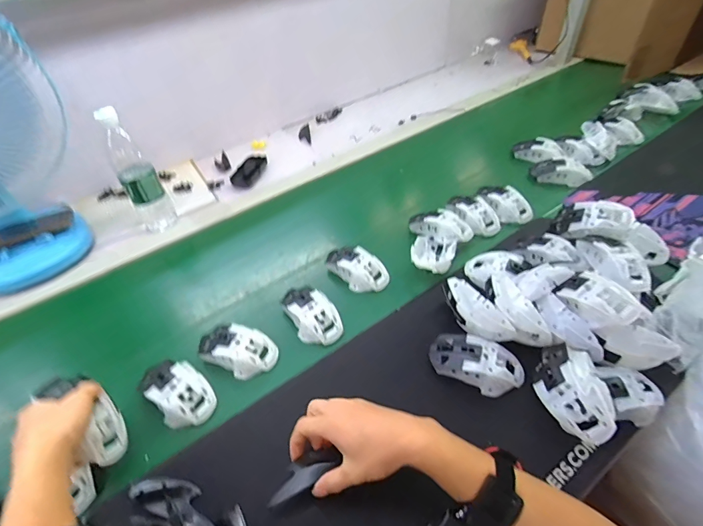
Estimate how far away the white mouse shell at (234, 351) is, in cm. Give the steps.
Edge pixels: (198, 351), (279, 351)
Physical size: about 11.4 cm
Size in the image = 279 - 198 = 81 px
Focal length: about 390 px
Depth = focal length * physical size / size in the image = 390 * 11.4 / 81 = 54.9 cm
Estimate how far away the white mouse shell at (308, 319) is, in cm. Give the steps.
Edge pixels: (298, 288), (329, 345)
Physical size: about 9.9 cm
Size in the image = sqrt((329 - 298)^2 + (345 - 288)^2) = 65 px
Depth = focal length * physical size / size in the image = 390 * 9.9 / 65 = 59.4 cm
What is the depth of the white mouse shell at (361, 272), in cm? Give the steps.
Edge pixels: (335, 248), (382, 290)
Physical size: about 10.4 cm
Size in the image = sqrt((382 - 335)^2 + (290 - 248)^2) = 63 px
Depth = focal length * physical size / size in the image = 390 * 10.4 / 63 = 64.4 cm
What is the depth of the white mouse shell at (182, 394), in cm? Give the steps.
Edge pixels: (158, 363), (203, 424)
Physical size: about 9.8 cm
Size in the image = sqrt((203 - 158)^2 + (424 - 363)^2) = 76 px
Depth = focal length * physical size / size in the image = 390 * 9.8 / 76 = 50.3 cm
